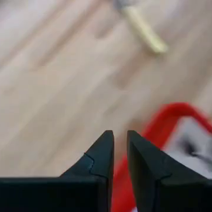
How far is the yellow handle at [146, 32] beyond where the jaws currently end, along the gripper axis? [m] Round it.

About 0.30 m.

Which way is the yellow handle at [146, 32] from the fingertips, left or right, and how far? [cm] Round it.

Right: 7 cm.

